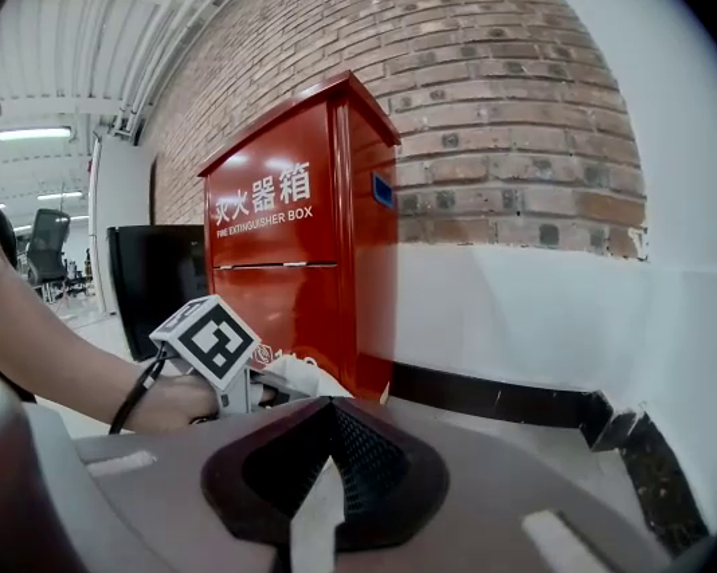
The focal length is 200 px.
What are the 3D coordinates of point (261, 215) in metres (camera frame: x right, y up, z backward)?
(-0.131, 0.100, -0.252)

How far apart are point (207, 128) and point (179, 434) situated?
4.358 ft

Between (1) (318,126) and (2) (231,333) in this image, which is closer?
(2) (231,333)

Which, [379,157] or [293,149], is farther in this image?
[379,157]

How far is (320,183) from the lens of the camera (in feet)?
0.677

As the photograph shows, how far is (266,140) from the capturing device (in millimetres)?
228

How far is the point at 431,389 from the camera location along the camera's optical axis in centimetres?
38.6

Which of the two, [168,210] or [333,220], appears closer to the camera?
[333,220]

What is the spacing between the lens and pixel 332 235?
0.695ft

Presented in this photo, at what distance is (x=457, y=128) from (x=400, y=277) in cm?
33.7

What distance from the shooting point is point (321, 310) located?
0.234 meters

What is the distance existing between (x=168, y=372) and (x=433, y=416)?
0.449m

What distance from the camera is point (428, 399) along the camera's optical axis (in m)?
0.390

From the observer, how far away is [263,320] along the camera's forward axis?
0.939 feet

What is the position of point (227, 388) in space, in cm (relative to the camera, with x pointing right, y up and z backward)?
(-11.0, -8.7, -13.9)

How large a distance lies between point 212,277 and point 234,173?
0.661 ft

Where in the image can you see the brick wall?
(500, 112)

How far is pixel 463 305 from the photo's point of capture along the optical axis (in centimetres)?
37.1
